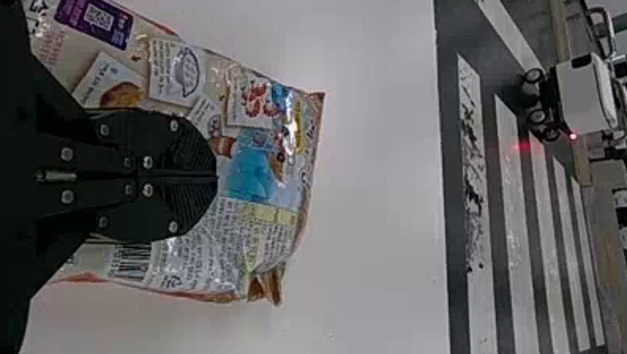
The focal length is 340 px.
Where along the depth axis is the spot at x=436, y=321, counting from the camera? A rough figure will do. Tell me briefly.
42 centimetres or so.
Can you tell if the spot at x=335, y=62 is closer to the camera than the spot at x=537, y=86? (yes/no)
Yes
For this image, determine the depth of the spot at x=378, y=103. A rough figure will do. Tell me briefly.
42 centimetres from the camera.
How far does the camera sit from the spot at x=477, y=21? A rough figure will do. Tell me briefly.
310 centimetres.
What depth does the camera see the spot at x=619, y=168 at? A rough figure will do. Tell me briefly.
Estimated at 499 centimetres.
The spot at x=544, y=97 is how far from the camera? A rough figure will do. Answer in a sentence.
It's 376 centimetres away.
